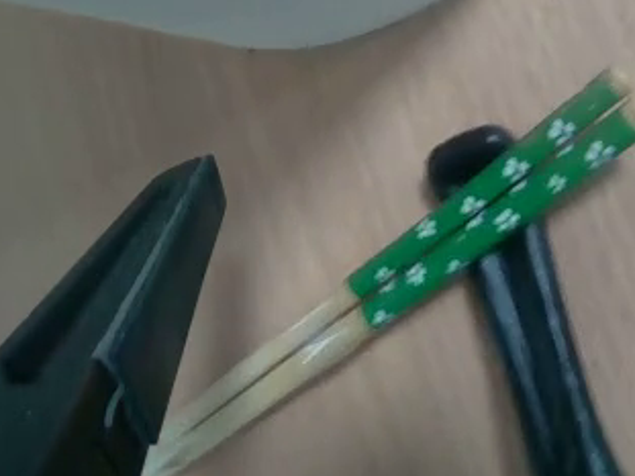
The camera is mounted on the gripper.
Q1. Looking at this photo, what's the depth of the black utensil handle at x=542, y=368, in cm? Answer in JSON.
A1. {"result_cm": 12.5}

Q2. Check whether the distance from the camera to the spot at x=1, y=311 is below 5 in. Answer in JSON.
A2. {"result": false}

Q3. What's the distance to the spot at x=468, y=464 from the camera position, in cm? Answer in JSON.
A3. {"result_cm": 14.1}

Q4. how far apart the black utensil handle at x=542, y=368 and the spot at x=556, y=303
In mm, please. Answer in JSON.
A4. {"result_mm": 13}

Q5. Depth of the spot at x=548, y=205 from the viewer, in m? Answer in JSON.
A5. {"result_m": 0.122}

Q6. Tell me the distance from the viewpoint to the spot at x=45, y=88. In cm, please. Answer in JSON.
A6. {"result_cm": 17.9}

